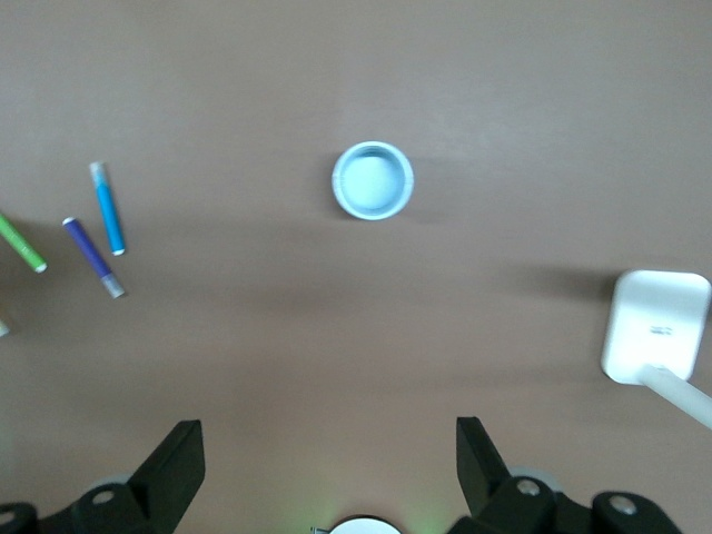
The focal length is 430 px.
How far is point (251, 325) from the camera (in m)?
0.649
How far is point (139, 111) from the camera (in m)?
0.589
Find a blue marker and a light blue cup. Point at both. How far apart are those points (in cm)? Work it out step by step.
Blue marker: pixel (97, 169), depth ≈ 60.5 cm
Light blue cup: pixel (372, 180), depth ≈ 58.5 cm
Gap across the image ≈ 38.9 cm
Depth gap = 60.5 − 58.5 = 2.0 cm
Distance = √(gap across the image² + depth gap²) = √(38.9² + 2.0²) = 39.0 cm
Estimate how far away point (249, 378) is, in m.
0.669
